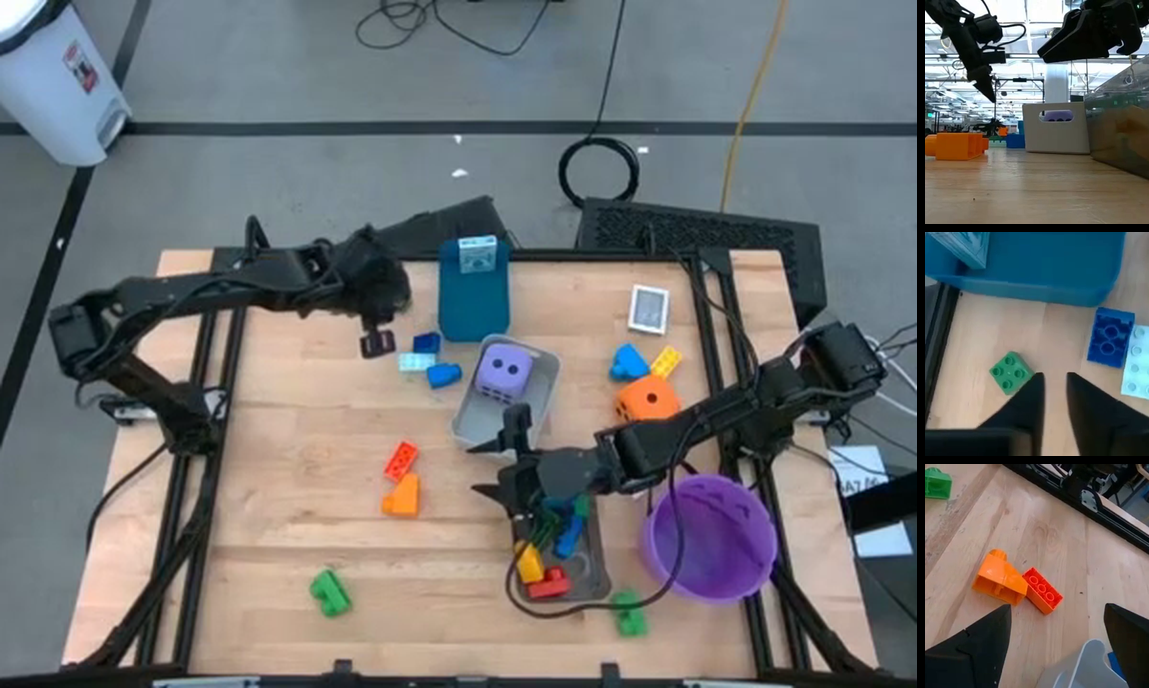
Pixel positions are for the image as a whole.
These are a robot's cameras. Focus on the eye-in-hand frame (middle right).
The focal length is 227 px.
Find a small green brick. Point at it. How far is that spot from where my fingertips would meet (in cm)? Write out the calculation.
Where the fingertips would meet: at (1053, 379), depth ≈ 11.0 cm
Small green brick: at (1011, 372), depth ≈ 22.1 cm
Ahead = object depth - fingertip depth = 22.1 - 11.0 = 11.1 cm
Right of the fingertips ≈ -3.0 cm
Down from the fingertips ≈ 1.2 cm
Total distance = √(ahead² + right² + down²) = √(11.1² + (-3.0)² + 1.2²) = 11.6 cm
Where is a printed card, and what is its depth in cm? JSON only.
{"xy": [956, 235], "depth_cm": 21.4}
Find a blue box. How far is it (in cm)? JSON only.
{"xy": [1037, 254], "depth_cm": 25.5}
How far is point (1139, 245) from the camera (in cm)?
22.5
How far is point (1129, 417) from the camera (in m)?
0.062
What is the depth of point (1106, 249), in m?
0.233
